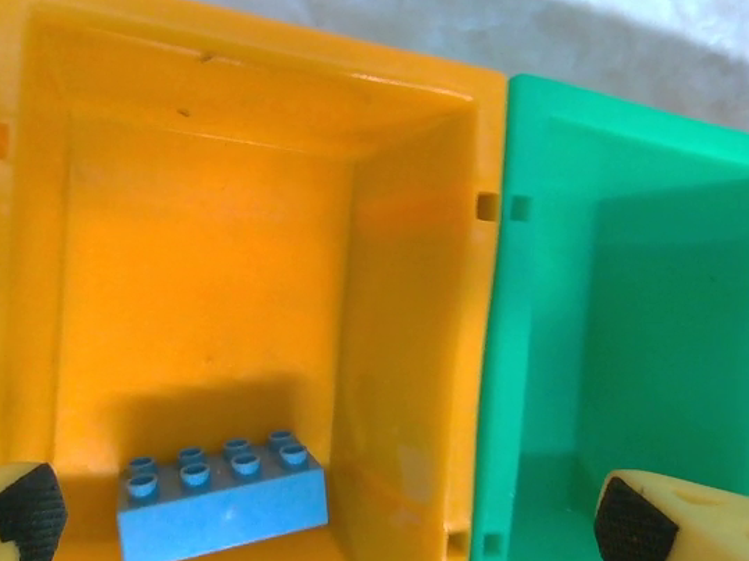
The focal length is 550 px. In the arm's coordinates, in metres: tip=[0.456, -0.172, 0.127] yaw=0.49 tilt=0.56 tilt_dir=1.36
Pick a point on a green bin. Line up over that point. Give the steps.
Green bin: at (638, 374)
Where the gripper would land: (211, 381)
Offset right in the image ≈ 0.169 m
Offset up in the image ≈ -0.003 m
Image right, in the arm's axes = (cos(yaw), sin(yaw)) = (cos(0.49), sin(0.49)) = (0.882, 0.471)
Image up, in the arm's axes = (-sin(yaw), cos(yaw)) = (-0.471, 0.882)
Move = offset right × image right + offset up × image up = 0.169 × (0.882, 0.471) + (-0.003) × (-0.471, 0.882) = (0.150, 0.077) m
Target = tip + move = (0.456, -0.172) + (0.150, 0.077) = (0.606, -0.095) m
Distance to move = √(0.150² + 0.077²) = 0.169 m
Lined up to begin with (within 0.02 m)? 0.169 ≥ 0.02, so no
